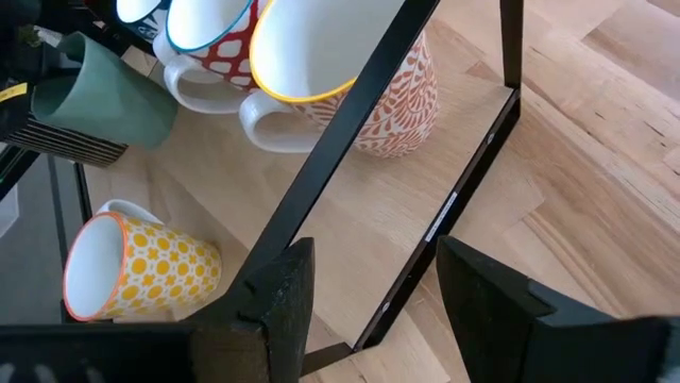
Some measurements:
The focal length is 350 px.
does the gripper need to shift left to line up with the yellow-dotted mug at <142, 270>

yes

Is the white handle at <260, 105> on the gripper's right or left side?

left

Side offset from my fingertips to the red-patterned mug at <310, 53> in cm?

left 2.8

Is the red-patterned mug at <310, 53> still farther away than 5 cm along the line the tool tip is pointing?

yes

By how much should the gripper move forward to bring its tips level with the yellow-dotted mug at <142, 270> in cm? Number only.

13.6

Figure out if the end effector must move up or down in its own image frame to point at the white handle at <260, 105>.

up

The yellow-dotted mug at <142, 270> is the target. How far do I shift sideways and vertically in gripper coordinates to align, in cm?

left 17.1 / down 9.7

